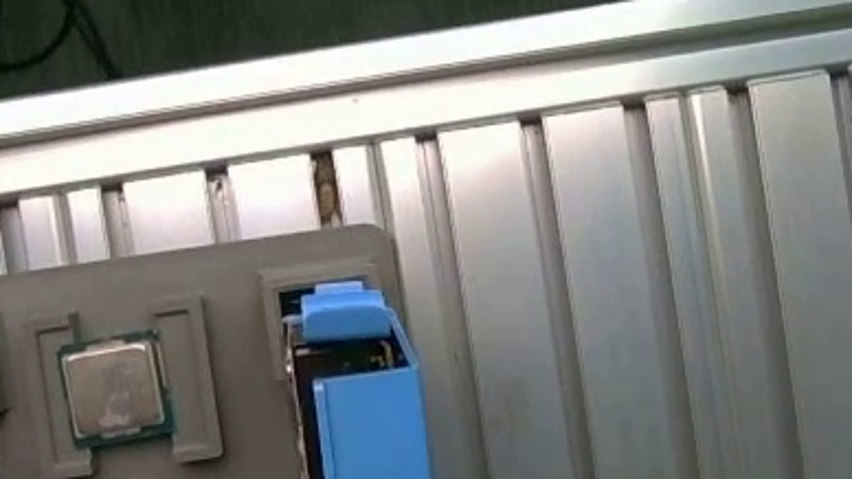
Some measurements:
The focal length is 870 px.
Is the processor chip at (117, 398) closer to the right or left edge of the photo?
left

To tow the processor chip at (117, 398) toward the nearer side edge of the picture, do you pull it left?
yes

